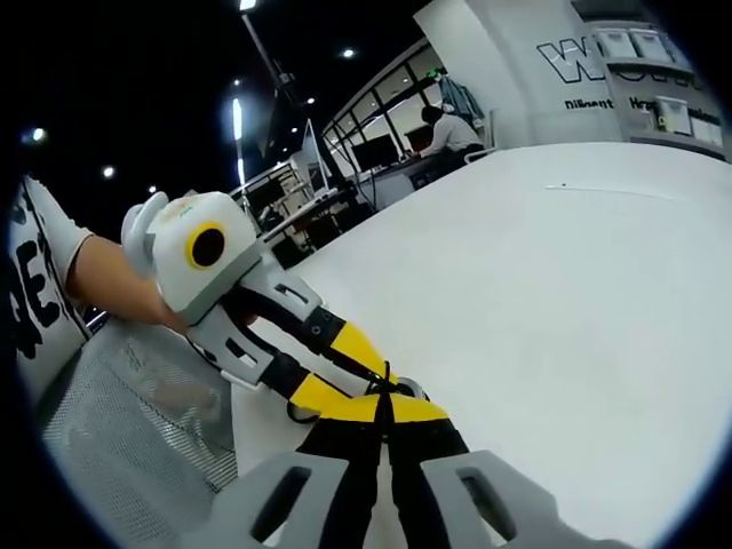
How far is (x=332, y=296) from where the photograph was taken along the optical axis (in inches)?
13.39

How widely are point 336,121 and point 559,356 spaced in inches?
201.98

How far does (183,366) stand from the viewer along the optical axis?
0.232 m

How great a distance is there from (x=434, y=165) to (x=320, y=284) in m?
1.856

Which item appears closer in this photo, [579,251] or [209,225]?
[209,225]

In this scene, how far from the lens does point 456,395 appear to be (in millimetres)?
132

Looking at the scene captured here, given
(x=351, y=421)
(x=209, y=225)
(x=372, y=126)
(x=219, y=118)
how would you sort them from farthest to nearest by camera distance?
(x=372, y=126) > (x=219, y=118) > (x=209, y=225) > (x=351, y=421)

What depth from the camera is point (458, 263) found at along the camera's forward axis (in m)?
0.264

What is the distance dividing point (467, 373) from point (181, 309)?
182mm

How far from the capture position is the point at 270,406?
0.192 meters

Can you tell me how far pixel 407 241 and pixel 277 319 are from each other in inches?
11.11

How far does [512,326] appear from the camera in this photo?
154 mm

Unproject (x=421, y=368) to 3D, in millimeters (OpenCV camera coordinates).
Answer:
(32, 64, 164)

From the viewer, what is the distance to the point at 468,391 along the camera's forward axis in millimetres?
130

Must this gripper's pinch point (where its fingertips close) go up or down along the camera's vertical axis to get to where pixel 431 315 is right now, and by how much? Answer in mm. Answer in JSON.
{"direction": "up", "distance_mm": 31}

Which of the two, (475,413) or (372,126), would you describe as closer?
(475,413)

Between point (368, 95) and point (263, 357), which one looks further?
point (368, 95)

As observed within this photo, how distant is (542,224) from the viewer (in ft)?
0.808

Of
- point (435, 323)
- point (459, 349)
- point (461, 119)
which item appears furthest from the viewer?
point (461, 119)

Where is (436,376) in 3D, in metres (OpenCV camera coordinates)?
(0.040, 0.066, 0.152)

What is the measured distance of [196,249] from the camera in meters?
0.108

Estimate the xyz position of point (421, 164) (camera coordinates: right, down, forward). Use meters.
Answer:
(0.378, -0.982, 1.856)

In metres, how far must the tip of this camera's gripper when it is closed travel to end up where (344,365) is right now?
0.031

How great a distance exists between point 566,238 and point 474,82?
2.269 meters

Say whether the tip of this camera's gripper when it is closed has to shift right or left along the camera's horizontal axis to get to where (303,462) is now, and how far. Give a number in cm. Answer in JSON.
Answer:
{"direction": "left", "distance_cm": 2.4}

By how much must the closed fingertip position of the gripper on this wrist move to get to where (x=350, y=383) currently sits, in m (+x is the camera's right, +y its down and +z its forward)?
(-0.025, 0.021, 0.056)

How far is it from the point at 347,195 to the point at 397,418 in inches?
29.96
